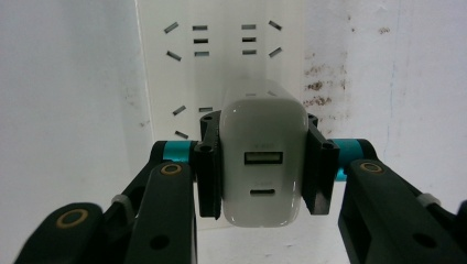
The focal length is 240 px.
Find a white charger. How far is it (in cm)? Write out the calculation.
Location: (263, 123)
Edges: (223, 153), (304, 153)
Apparent size = 304 - 223 = 81 px
Real size ≈ 3.1 cm
Depth = focal length * real size / apparent size = 240 * 3.1 / 81 = 9.2 cm
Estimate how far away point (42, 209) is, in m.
0.161
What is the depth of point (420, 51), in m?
0.169
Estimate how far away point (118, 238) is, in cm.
6.0
